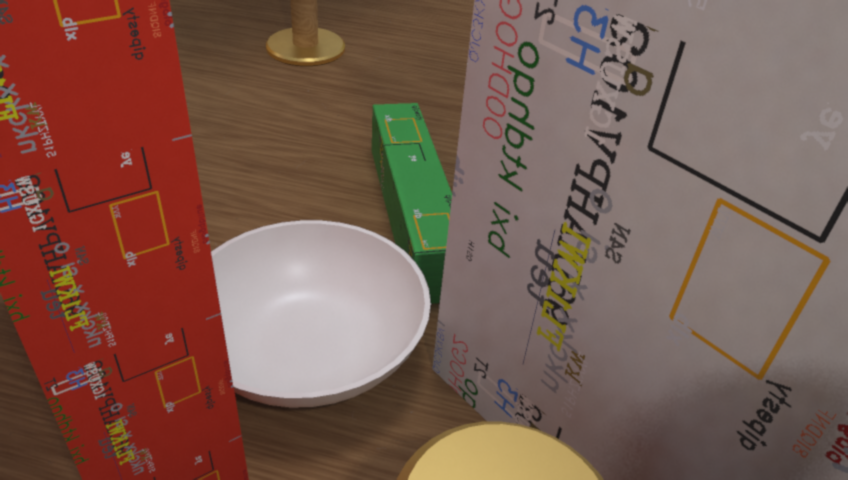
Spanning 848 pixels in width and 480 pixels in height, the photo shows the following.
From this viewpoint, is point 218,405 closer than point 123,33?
No

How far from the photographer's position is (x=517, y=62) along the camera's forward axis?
0.258 meters

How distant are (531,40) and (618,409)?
0.151 metres

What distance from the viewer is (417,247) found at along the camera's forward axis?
41.3 cm

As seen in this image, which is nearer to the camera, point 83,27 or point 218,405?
point 83,27

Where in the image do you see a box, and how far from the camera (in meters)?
(413, 188), 0.459 meters

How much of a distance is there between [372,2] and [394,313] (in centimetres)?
51.2

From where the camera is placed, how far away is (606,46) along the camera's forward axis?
0.226 m

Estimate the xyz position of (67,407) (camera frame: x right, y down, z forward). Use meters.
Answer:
(-0.114, 0.053, 0.224)

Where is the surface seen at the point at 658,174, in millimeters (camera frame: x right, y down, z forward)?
(76, -21, 229)

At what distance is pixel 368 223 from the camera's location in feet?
1.628

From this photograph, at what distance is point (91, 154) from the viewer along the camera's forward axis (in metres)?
0.182

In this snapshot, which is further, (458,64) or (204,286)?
(458,64)

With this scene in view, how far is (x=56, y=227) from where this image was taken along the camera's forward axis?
0.615 ft

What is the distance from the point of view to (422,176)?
0.470m

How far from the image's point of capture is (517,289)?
31.0cm

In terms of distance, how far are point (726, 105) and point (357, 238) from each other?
0.863 ft

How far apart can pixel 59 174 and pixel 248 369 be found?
221mm
